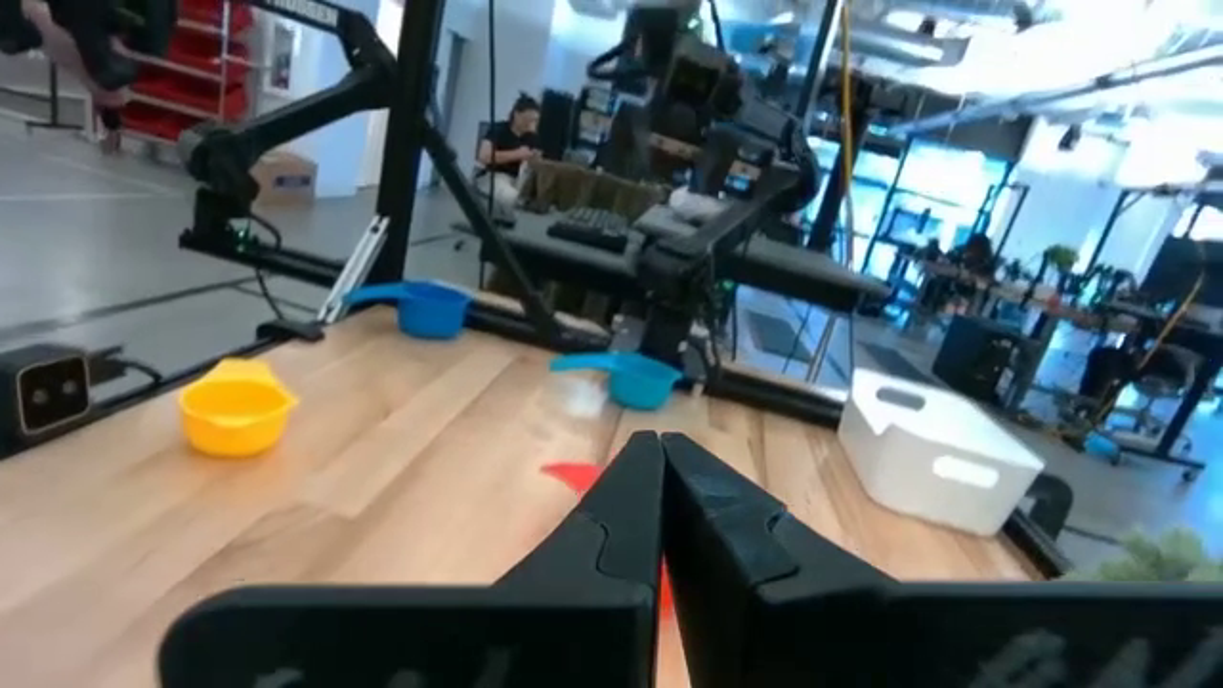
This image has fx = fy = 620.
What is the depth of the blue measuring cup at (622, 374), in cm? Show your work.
Physical size: about 10.4 cm
Opposite edges: (580, 353), (668, 397)
Apparent size = sqrt((668 - 580)^2 + (397 - 353)^2) = 98 px
Distance = focal length * physical size / apparent size = 620 * 10.4 / 98 = 65.8 cm
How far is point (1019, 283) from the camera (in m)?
4.57
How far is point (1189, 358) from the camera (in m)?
3.93
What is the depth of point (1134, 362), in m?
4.06
